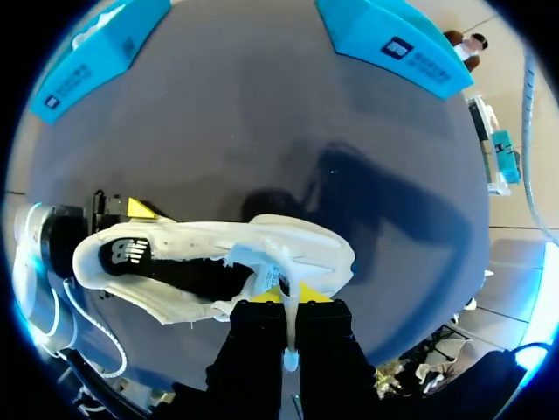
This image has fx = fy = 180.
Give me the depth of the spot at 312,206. 9.0 inches
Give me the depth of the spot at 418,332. 11.4 inches
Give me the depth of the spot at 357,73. 9.7 inches
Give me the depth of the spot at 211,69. 7.7 inches
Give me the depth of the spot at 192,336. 7.6 inches
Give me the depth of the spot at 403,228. 10.4 inches
